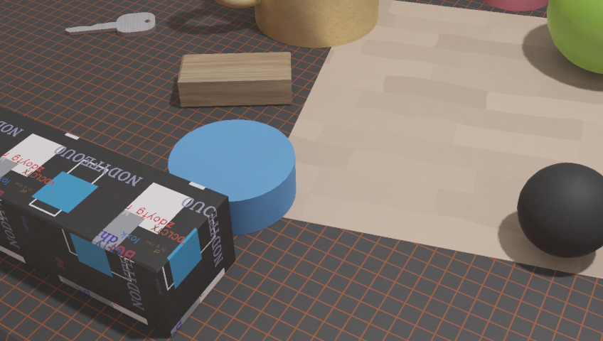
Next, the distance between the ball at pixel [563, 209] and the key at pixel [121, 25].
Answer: About 30.1 cm.
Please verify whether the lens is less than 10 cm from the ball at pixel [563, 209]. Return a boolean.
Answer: False
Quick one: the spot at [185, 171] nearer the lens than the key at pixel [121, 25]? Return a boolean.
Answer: True
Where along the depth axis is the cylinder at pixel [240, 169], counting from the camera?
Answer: About 31.0 cm.
